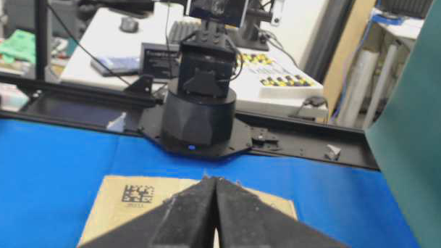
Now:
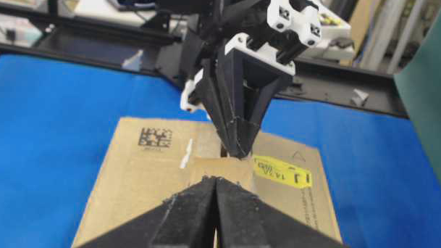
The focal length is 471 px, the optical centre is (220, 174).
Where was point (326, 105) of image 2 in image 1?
[301, 160]
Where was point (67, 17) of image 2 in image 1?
[54, 83]
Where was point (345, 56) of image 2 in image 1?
[319, 114]
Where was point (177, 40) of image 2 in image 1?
[158, 103]
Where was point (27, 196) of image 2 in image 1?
out of view
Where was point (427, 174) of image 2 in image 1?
[400, 223]
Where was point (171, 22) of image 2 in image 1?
[154, 85]
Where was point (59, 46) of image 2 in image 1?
[45, 110]
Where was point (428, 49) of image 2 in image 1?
[395, 103]
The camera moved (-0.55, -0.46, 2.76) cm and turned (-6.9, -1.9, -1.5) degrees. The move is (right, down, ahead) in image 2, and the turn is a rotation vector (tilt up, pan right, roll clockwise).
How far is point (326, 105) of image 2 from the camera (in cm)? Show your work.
Same point in image 1: (301, 160)
Lens distortion: small
Without the rotation = (301, 160) rotated by (6.9, 1.9, 1.5) degrees = (319, 105)
Parallax in x = 319 - 326 = -7 px, too small to triangulate
Estimated depth ≈ 81.0 cm
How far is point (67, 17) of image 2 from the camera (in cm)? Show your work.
Same point in image 1: (54, 83)
Lens distortion: small
Without the rotation = (54, 83) rotated by (6.9, 1.9, 1.5) degrees = (70, 20)
Parallax in x = 70 - 67 = 3 px, too small to triangulate
Estimated depth ≈ 90.0 cm
